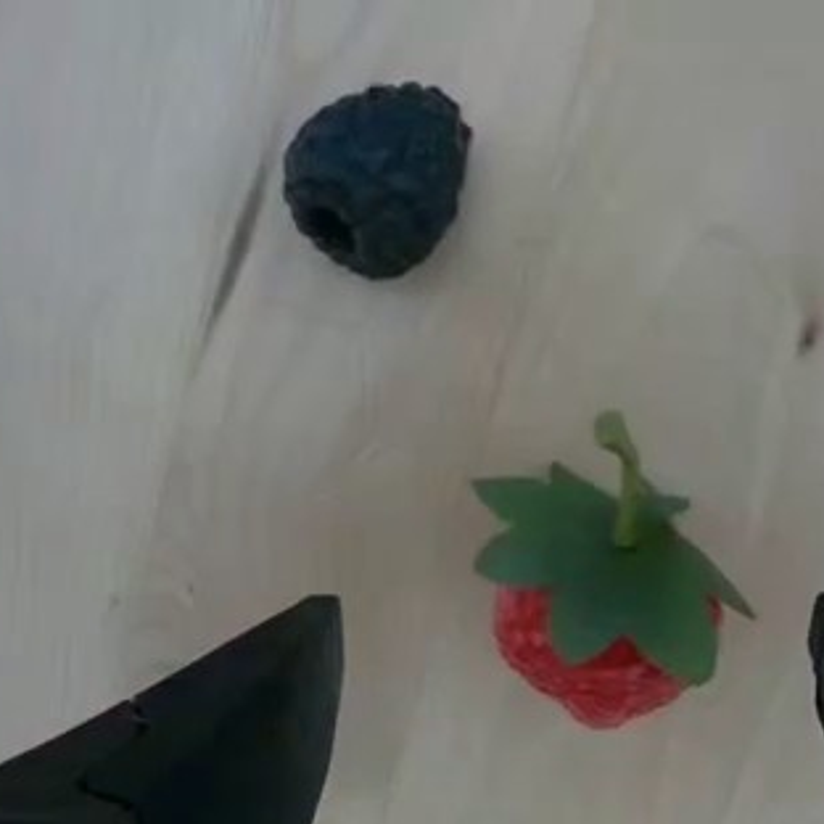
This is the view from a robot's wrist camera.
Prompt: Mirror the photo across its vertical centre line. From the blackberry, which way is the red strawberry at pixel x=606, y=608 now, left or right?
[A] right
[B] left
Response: B

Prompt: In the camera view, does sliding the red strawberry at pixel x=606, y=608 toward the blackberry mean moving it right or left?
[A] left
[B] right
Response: A

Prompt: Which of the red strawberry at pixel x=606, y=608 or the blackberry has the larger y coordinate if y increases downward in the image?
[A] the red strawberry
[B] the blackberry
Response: A

